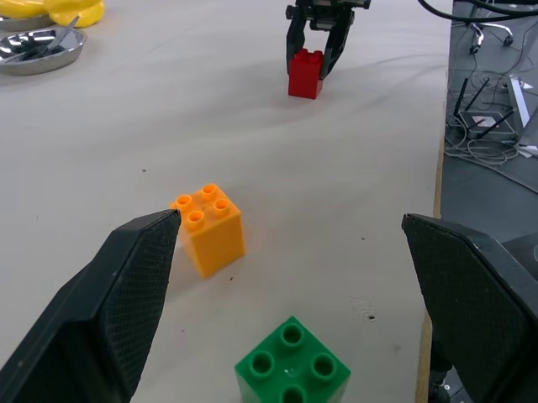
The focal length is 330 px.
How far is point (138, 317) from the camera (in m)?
0.07
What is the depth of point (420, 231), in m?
0.09
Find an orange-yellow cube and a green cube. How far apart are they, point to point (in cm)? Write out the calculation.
Orange-yellow cube: pixel (212, 228), depth ≈ 17.6 cm
Green cube: pixel (290, 368), depth ≈ 11.9 cm
Difference across the image ≈ 6.0 cm
Depth difference = 17.6 − 11.9 = 5.7 cm
Distance = √(difference across the image² + depth difference²) = √(6.0² + 5.7²) = 8.3 cm
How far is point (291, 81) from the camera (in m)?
0.35
